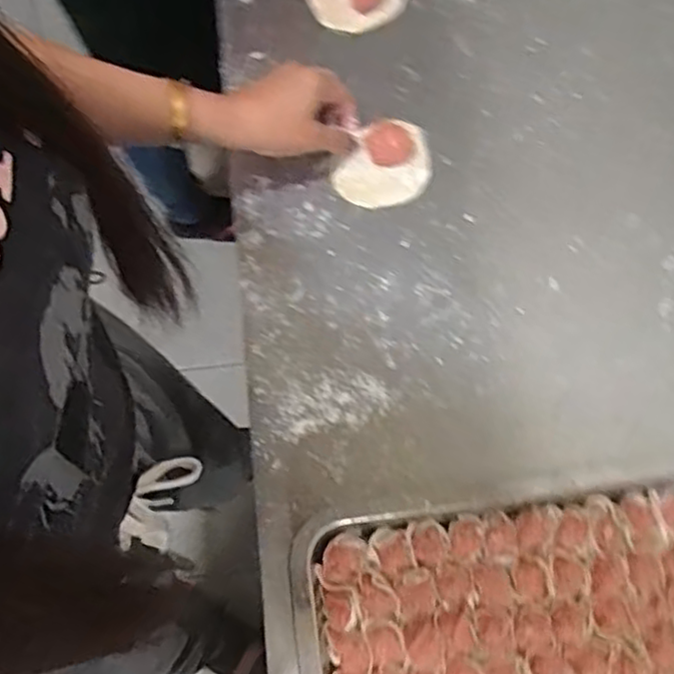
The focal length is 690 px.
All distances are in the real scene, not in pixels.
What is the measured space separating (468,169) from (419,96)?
3.31 inches

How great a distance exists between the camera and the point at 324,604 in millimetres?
455

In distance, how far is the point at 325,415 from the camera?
53.6 centimetres

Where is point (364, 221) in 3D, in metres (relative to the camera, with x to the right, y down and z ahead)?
(0.024, -0.097, 0.591)

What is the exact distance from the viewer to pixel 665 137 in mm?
600

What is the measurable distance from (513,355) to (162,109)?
318mm

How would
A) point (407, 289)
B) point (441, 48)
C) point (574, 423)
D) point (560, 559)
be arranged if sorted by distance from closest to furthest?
point (560, 559), point (574, 423), point (407, 289), point (441, 48)

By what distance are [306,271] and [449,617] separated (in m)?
0.290

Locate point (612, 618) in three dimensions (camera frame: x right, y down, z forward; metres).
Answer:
(0.189, 0.193, 0.450)

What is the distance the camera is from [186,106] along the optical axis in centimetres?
50.2

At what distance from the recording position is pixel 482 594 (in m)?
0.456

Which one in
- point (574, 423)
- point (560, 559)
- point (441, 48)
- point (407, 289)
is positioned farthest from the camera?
point (441, 48)

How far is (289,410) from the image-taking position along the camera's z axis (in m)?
0.537

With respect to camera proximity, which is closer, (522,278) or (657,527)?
(657,527)

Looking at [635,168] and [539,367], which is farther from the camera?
[635,168]

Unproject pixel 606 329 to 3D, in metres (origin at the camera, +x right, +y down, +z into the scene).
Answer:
(0.218, -0.006, 0.545)

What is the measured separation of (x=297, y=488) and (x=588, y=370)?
0.805 ft

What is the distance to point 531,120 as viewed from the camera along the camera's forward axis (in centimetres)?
61.9

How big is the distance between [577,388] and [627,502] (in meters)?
0.096

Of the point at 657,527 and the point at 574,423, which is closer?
the point at 657,527

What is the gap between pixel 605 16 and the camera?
65.1 centimetres

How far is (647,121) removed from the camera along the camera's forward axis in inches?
23.89

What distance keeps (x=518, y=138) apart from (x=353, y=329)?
0.767 feet
